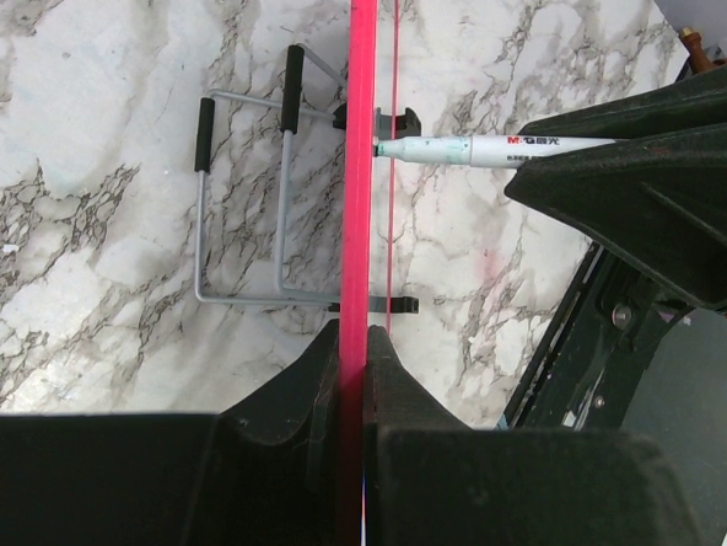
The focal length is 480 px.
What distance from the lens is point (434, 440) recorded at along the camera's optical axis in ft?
0.11

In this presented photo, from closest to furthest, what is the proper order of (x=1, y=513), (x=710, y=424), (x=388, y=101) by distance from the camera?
(x=1, y=513)
(x=388, y=101)
(x=710, y=424)

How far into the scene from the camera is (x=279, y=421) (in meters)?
0.08

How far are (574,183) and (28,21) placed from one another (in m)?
0.35

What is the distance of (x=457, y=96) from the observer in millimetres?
448

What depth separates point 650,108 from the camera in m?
0.14

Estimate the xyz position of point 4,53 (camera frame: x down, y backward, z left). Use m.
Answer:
(-0.136, -0.301, 0.222)

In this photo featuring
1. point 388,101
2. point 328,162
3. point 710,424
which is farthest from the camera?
point 710,424

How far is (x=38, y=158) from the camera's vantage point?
306 mm

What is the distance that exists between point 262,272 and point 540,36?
38.2cm

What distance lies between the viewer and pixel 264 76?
369 mm

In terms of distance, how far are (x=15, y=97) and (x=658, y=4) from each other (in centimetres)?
69.7

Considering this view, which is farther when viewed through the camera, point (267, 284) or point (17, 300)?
point (267, 284)

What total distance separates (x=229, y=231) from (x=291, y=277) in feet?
0.19

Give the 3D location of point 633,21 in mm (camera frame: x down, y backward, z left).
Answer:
(-298, -561, -320)

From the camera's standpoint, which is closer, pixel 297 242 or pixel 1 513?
pixel 1 513

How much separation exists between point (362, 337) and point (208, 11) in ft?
1.11

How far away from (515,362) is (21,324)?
401 millimetres

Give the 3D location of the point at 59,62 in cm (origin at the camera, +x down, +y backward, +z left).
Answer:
(-13.6, -31.3, 19.7)

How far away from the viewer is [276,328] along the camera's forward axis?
1.204 feet

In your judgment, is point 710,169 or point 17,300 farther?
point 17,300

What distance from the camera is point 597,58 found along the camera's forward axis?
532mm

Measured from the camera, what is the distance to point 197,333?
343 millimetres
